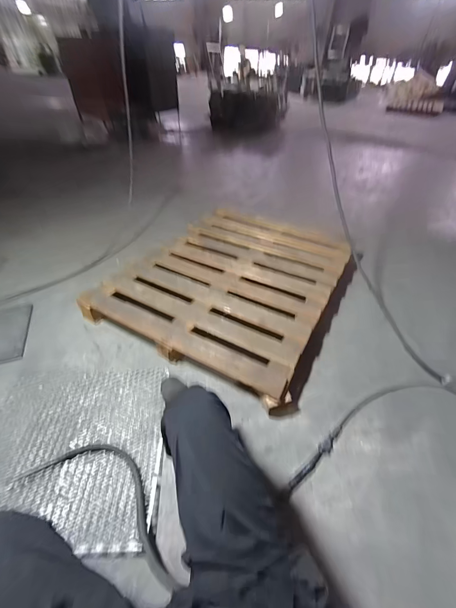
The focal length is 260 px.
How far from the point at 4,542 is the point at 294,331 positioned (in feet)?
3.232

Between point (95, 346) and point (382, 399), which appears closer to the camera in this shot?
point (382, 399)

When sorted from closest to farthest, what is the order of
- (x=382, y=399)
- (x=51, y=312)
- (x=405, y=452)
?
(x=405, y=452)
(x=382, y=399)
(x=51, y=312)

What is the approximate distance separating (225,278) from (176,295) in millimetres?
283

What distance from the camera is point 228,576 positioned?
398 mm

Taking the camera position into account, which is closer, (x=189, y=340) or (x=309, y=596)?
(x=309, y=596)

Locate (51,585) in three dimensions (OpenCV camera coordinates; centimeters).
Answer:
(-25.6, 40.9, 37.7)

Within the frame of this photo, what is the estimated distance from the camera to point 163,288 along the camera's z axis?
4.223 feet

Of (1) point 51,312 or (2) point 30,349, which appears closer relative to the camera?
(2) point 30,349

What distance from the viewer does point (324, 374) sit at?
3.643 feet

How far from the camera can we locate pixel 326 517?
0.766 m

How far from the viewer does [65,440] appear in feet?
2.887

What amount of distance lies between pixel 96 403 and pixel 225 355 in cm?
51.7

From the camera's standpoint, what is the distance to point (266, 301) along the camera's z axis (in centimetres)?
125.7

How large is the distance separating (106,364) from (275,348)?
0.714m

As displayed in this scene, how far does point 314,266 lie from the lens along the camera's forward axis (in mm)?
1503

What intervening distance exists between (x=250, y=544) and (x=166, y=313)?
0.901 m

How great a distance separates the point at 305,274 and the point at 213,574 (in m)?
1.260

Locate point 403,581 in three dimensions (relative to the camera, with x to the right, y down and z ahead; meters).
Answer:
(0.459, 0.727, 0.678)

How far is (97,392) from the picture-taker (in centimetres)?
101.2

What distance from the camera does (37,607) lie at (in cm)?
35.2

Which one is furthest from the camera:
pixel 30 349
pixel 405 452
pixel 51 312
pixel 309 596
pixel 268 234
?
pixel 268 234

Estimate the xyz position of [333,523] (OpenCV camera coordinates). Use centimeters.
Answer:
(30.7, 64.1, 75.7)
